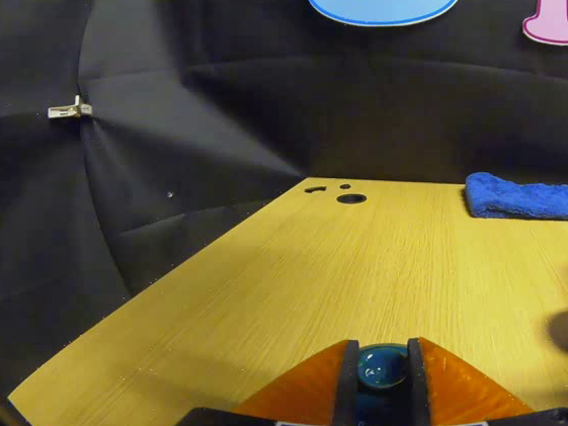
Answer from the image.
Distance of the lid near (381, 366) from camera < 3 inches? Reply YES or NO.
NO
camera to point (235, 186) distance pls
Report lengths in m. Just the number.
0.745
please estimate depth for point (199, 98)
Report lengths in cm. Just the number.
65.6
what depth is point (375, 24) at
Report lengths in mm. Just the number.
460
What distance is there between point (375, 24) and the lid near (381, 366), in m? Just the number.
0.576
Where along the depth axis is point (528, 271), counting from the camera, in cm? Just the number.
27.6
